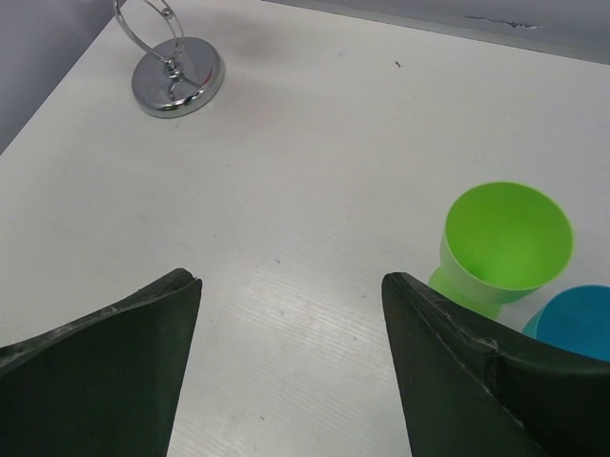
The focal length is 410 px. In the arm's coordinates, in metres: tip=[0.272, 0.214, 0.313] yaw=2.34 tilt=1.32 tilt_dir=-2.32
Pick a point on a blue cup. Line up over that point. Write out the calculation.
Blue cup: at (595, 321)
Where the gripper would land: (353, 369)
Error right in the picture ≈ 0.183 m
Error up in the picture ≈ 0.016 m
Picture right, in the arm's axes = (cos(yaw), sin(yaw)) = (cos(2.34), sin(2.34)) = (-0.696, 0.718)
Picture up, in the arm's axes = (-sin(yaw), cos(yaw)) = (-0.718, -0.696)
Move = error right × picture right + error up × picture up = 0.183 × (-0.696, 0.718) + 0.016 × (-0.718, -0.696) = (-0.139, 0.120) m
Goal = tip + move = (0.272, 0.214) + (-0.139, 0.120) = (0.133, 0.334) m
Distance to move = √((-0.139)² + 0.120²) = 0.184 m
Lined up already (within 0.02 m)? 0.184 ≥ 0.02, so no
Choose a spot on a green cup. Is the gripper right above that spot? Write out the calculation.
Green cup: at (508, 240)
Where the gripper would land: (353, 369)
Error right in the picture ≈ 0.139 m
Error up in the picture ≈ 0.084 m
Picture right, in the arm's axes = (cos(yaw), sin(yaw)) = (cos(2.34), sin(2.34)) = (-0.696, 0.718)
Picture up, in the arm's axes = (-sin(yaw), cos(yaw)) = (-0.718, -0.696)
Move = error right × picture right + error up × picture up = 0.139 × (-0.696, 0.718) + 0.084 × (-0.718, -0.696) = (-0.157, 0.041) m
Goal = tip + move = (0.272, 0.214) + (-0.157, 0.041) = (0.115, 0.255) m
Distance to move = √((-0.157)² + 0.041²) = 0.162 m
Lined up (within 0.02 m)? 0.162 ≥ 0.02, so no
